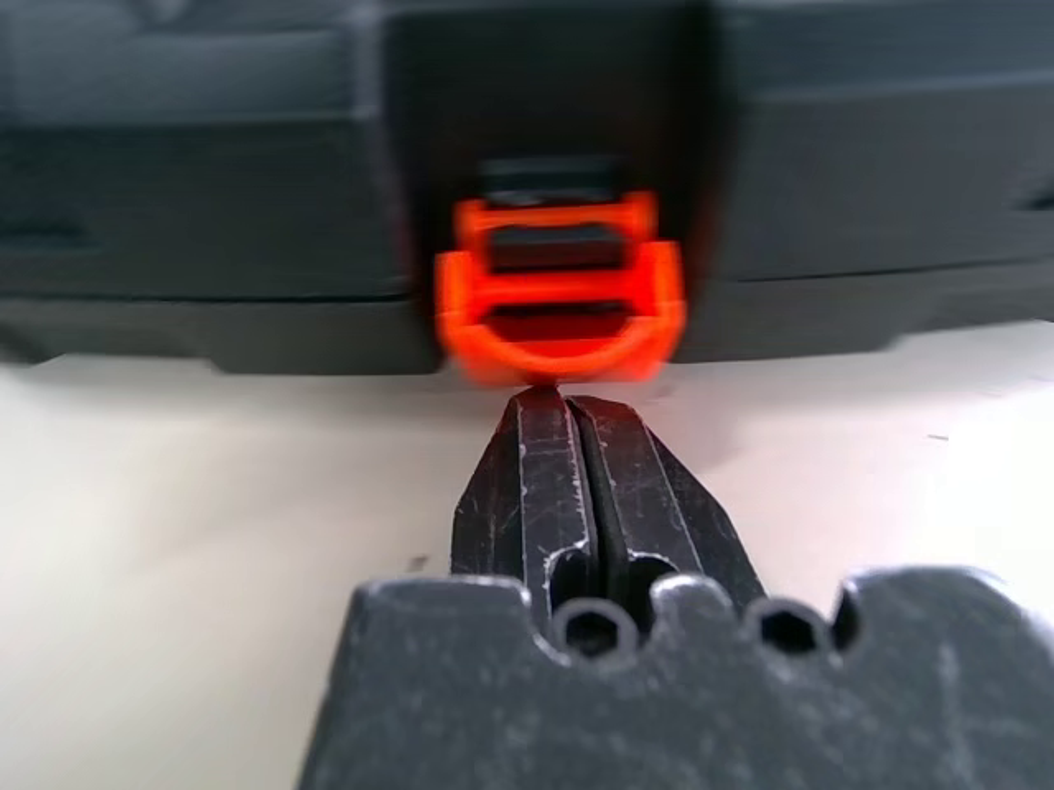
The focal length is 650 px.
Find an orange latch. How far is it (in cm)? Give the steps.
Position in the image: (536, 321)
Opposite edges: (556, 206), (563, 380)
Span in the image = √((563 − 556)² + (380 − 206)²) = 174 px
Actual span ≈ 2.2 cm
Distance from the camera = focal length × actual span ÷ span in the image = 650 × 2.2 ÷ 174 = 8.2 cm
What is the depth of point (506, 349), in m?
0.082
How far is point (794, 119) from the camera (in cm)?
6.6
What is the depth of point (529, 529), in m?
0.064
